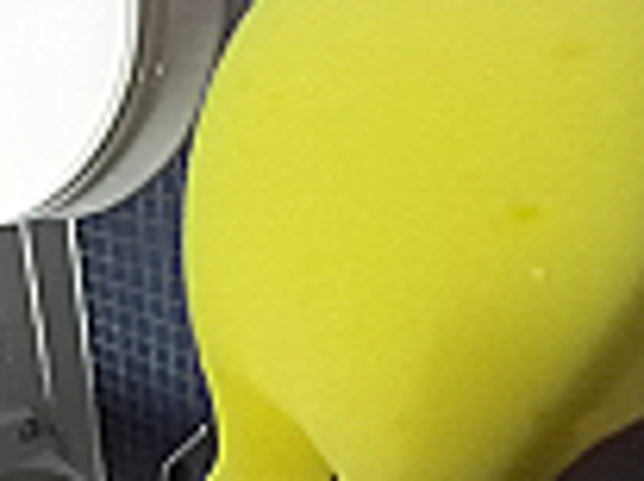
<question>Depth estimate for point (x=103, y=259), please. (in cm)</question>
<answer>~112.5 centimetres.</answer>
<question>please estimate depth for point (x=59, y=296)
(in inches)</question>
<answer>~45.6 inches.</answer>
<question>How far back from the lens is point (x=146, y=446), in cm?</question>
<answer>~122.8 centimetres.</answer>
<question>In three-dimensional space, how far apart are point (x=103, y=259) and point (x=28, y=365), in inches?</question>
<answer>~11.3 inches.</answer>
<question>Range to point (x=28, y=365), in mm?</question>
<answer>~1140 millimetres.</answer>
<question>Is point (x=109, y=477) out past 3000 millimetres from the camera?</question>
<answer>No.</answer>
